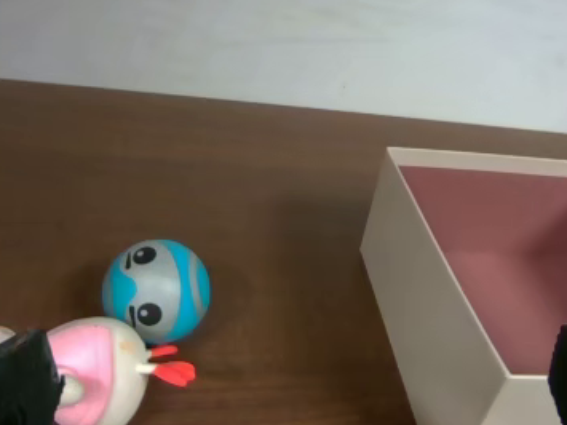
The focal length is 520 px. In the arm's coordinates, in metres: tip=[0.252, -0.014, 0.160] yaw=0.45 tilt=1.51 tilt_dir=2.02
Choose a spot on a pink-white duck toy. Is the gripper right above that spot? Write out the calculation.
Pink-white duck toy: at (93, 373)
Spot straight below the gripper: below the image
Error right in the image ≈ -0.077 m
Error up in the image ≈ 0.088 m
Image right, in the arm's axes = (cos(yaw), sin(yaw)) = (cos(0.45), sin(0.45)) = (0.900, 0.435)
Image up, in the arm's axes = (-sin(yaw), cos(yaw)) = (-0.435, 0.900)
Move = error right · image right + error up · image up = -0.077 · (0.900, 0.435) + 0.088 · (-0.435, 0.900) = (-0.108, 0.046) m
Goal = tip + move = (0.252, -0.014) + (-0.108, 0.046) = (0.144, 0.032) m
Length of the move = √((-0.108)² + 0.046²) = 0.117 m
Lined up (within 0.02 m)? 0.117 ≥ 0.02, so no
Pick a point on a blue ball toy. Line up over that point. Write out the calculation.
Blue ball toy: at (157, 286)
Spot straight below the gripper: below the image
Error right in the image ≈ -0.061 m
Error up in the image ≈ 0.137 m
Image right, in the arm's axes = (cos(yaw), sin(yaw)) = (cos(0.45), sin(0.45)) = (0.900, 0.435)
Image up, in the arm's axes = (-sin(yaw), cos(yaw)) = (-0.435, 0.900)
Move = error right · image right + error up · image up = -0.061 · (0.900, 0.435) + 0.137 · (-0.435, 0.900) = (-0.114, 0.097) m
Goal = tip + move = (0.252, -0.014) + (-0.114, 0.097) = (0.138, 0.083) m
Length of the move = √((-0.114)² + 0.097²) = 0.150 m
Already lined up (within 0.02 m)? 0.150 ≥ 0.02, so no
